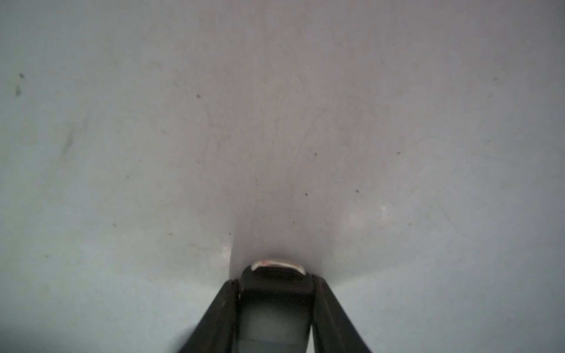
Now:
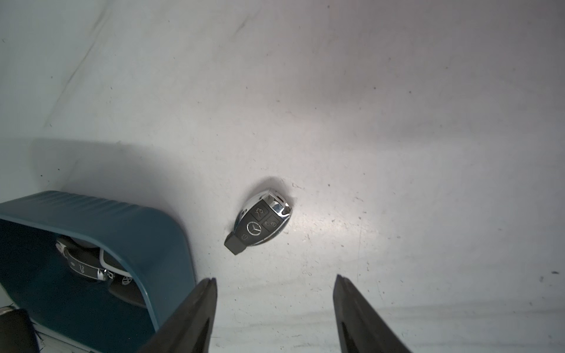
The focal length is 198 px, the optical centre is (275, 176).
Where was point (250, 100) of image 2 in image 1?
[130, 238]
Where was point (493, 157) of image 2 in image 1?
[500, 247]
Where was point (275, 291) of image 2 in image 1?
out of view
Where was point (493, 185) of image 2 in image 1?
[506, 279]
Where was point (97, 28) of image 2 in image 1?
out of view
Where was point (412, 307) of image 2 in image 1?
out of view
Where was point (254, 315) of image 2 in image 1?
out of view
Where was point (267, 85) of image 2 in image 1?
[150, 214]
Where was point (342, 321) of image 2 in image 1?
on the gripper
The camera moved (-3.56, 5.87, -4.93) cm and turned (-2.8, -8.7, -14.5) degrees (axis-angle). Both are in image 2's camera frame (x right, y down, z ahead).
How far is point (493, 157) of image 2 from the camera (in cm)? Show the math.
Match in image 1: (500, 247)
Lens distortion: small
Without the rotation = (500, 247) rotated by (2.8, 8.7, 14.5) degrees = (545, 317)
Parallax in y = 317 - 157 = 160 px
Pixels from centre = 317 - 176 = 141 px
Depth = (focal length * move down - pixels from centre * move ahead) / parallax = (198 * 5.87 - 141 * (-4.93)) / 160 = (1162.26 - (-695.13)) / 160 = 1857.39 / 160 = 11.6 cm
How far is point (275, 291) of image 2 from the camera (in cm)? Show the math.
Match in image 1: out of view, so can't triangulate
Depth by eye: about 20.6 cm
